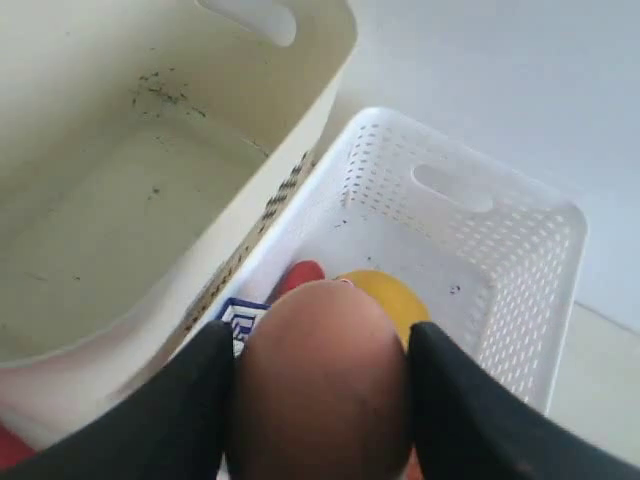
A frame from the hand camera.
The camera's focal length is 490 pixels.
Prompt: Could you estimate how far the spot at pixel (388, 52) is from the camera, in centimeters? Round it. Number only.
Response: 28

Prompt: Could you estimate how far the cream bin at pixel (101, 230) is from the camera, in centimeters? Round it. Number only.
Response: 32

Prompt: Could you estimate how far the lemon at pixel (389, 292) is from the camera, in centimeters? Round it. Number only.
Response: 27

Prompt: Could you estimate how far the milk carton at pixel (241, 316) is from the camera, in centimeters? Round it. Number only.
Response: 20

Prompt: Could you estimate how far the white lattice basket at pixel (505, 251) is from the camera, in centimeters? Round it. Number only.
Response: 32

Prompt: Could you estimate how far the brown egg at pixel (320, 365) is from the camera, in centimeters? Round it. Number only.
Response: 9

